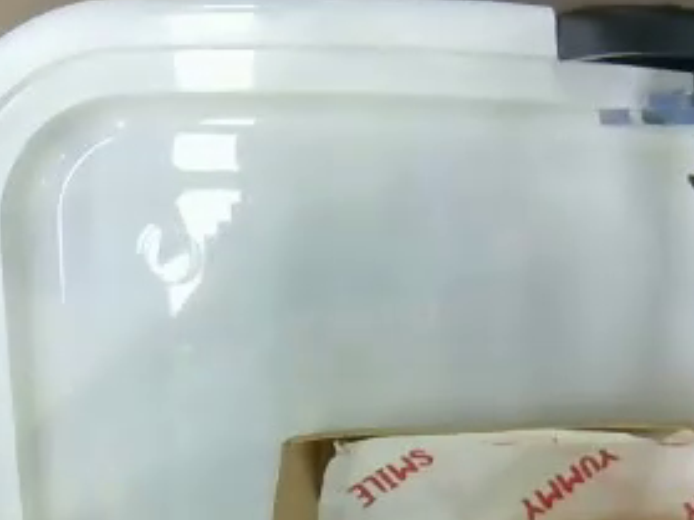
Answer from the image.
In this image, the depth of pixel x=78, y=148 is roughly 18.1 cm.
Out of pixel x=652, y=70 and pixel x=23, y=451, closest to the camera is pixel x=652, y=70.
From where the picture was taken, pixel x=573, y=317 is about 20.2 cm away.
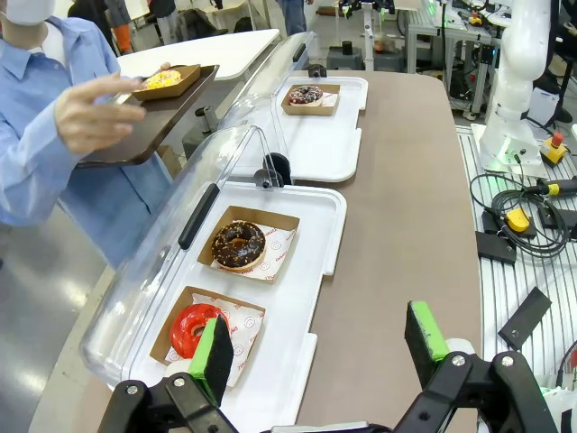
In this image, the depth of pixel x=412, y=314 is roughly 11.9 cm.
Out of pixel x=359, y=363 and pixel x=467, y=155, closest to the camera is pixel x=359, y=363.
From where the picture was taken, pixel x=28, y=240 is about 199.0 cm away.
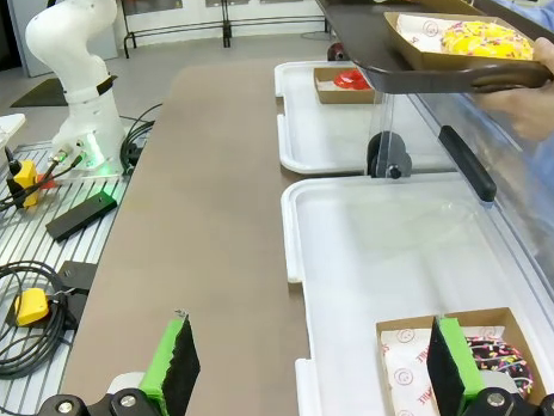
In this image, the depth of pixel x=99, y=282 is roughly 49.8 cm.
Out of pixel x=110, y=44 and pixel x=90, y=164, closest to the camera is pixel x=90, y=164.
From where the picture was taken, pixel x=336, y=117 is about 78.2 cm away.
